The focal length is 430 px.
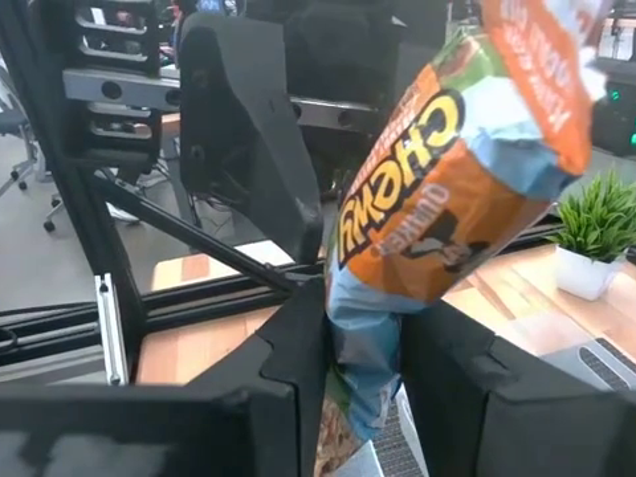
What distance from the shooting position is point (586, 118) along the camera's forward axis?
51mm

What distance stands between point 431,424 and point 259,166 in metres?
0.074

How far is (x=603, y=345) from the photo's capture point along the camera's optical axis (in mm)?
511

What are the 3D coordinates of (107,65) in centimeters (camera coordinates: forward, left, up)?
(15.1, 7.4, 6.1)

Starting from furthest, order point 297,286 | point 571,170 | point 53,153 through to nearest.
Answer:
point 297,286
point 53,153
point 571,170

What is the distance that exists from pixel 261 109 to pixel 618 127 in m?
3.610

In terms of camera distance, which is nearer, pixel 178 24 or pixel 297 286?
pixel 178 24

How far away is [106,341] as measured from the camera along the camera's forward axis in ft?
1.700

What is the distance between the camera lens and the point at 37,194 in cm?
306.4

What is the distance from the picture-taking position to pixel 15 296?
198.0 centimetres

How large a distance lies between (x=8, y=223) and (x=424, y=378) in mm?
3265

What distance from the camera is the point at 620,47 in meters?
2.990

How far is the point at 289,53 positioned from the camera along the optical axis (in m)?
0.158

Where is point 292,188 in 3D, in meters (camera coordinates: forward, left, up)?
(0.099, 0.006, 0.011)

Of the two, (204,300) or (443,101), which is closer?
(443,101)

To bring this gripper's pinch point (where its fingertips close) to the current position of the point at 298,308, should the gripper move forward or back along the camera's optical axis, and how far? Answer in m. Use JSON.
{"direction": "back", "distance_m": 0.019}

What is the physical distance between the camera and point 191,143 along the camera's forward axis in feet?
0.477

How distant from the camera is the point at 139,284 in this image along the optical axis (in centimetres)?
70.8

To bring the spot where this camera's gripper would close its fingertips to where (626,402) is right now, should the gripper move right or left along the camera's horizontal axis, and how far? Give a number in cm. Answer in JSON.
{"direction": "right", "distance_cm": 1.7}

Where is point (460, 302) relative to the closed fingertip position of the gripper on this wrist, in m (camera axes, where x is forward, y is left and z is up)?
(0.494, -0.189, -0.071)

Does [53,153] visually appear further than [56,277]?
No

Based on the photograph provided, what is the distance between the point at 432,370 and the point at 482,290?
23.06 inches

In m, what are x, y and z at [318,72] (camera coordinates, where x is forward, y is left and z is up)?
(0.162, 0.000, 0.062)

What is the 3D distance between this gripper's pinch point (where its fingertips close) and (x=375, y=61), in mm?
101

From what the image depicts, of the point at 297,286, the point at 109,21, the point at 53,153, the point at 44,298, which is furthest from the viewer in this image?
the point at 44,298

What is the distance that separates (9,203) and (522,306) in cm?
341.5
